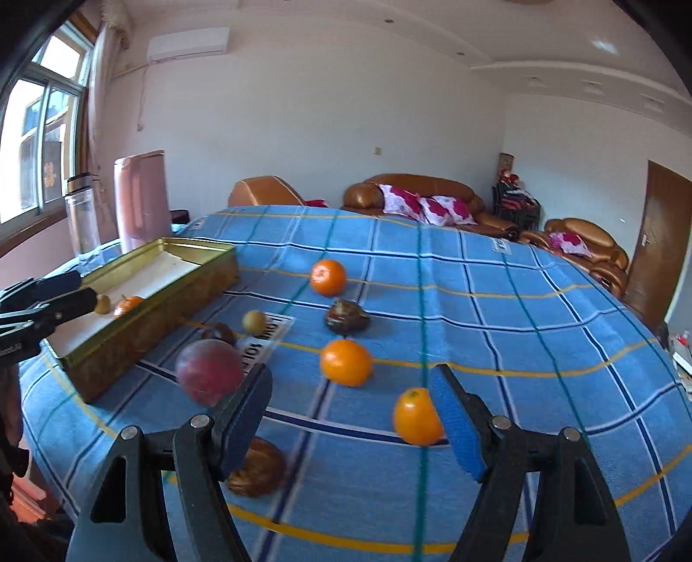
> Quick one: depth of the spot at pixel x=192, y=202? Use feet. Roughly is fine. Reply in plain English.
That's 7 ft.
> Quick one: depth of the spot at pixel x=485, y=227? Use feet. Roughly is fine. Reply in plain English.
That's 9 ft.
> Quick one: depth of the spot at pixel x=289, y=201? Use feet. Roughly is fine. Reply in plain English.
That's 4 ft.
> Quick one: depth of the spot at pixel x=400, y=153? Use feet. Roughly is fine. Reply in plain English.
That's 9 ft.
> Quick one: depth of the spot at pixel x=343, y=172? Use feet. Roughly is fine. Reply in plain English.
That's 9 ft.
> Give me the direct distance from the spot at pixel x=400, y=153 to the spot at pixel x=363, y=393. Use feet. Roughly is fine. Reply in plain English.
Approximately 11 ft.
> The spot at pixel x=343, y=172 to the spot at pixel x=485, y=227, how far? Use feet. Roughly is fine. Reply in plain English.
~6 ft
